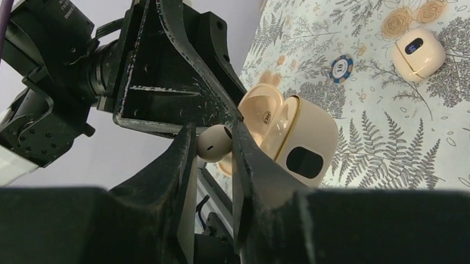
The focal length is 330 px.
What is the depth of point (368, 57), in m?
0.404
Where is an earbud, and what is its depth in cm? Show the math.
Position in the image: (214, 139)
Edges: (214, 125), (214, 162)
Span in the image = 162 - 125 = 37 px
True span ≈ 1.6 cm
Depth = focal length · true span / span in the image = 330 · 1.6 / 37 = 14.3 cm
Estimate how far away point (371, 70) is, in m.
0.394
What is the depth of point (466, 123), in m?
0.279
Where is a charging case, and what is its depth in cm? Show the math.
Position in the image: (419, 51)
Edges: (402, 36), (431, 73)
Span in the image = √((431 - 402)² + (73 - 36)²) = 47 px
True span ≈ 4.8 cm
Depth = focal length · true span / span in the image = 330 · 4.8 / 47 = 33.7 cm
